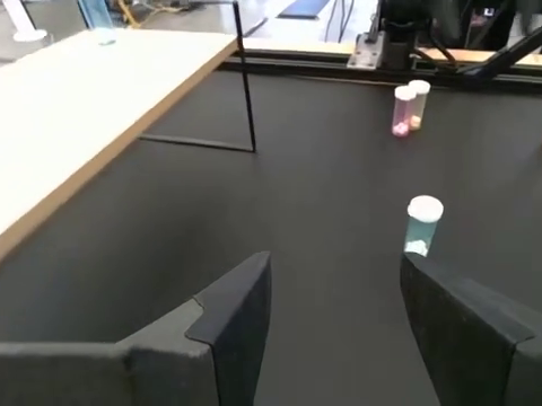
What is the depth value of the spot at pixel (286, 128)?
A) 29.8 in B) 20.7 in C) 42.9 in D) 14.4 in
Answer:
B
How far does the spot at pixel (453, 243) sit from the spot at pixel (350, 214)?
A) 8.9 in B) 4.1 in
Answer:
B
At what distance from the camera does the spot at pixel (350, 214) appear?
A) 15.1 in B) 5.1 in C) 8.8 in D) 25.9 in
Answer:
A
